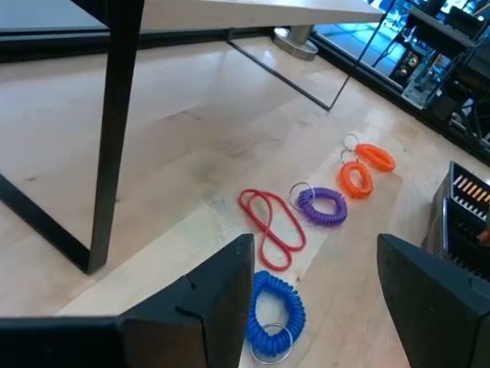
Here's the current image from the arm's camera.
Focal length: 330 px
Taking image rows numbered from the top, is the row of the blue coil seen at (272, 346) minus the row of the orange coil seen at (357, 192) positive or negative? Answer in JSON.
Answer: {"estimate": "positive"}
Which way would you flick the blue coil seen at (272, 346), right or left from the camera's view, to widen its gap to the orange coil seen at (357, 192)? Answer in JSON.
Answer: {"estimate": "left"}
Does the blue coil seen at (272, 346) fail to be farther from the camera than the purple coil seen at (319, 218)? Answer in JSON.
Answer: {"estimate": "yes"}
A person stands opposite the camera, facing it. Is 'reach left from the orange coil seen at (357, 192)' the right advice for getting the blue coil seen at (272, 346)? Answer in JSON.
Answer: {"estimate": "no"}
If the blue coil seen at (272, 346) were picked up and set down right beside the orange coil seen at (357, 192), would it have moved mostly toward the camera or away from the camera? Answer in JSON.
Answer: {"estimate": "away from the camera"}
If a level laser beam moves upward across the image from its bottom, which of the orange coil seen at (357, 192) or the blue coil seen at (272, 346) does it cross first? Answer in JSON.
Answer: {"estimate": "the blue coil"}
